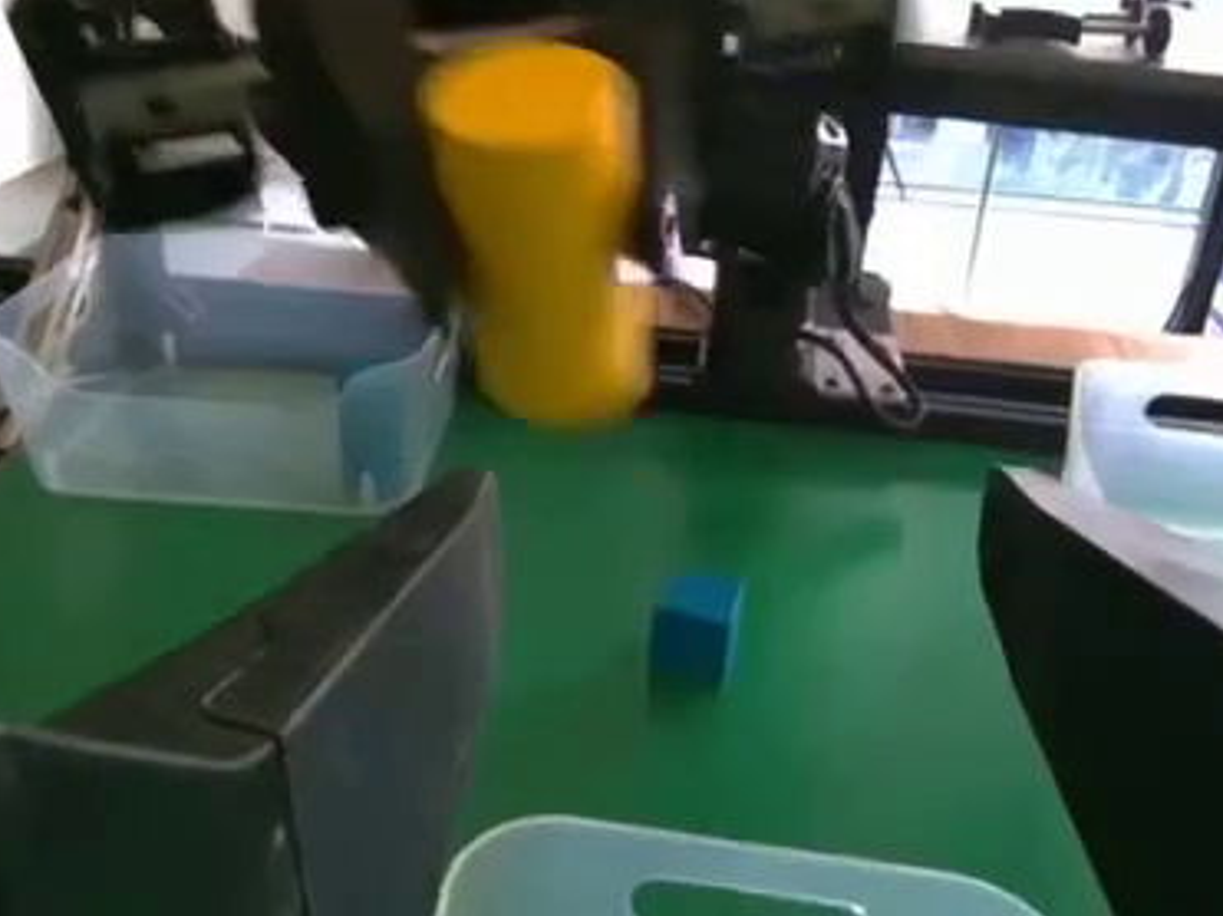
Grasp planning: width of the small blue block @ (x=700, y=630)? 3.2 cm.
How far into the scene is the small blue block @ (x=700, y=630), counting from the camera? 39.8 cm.
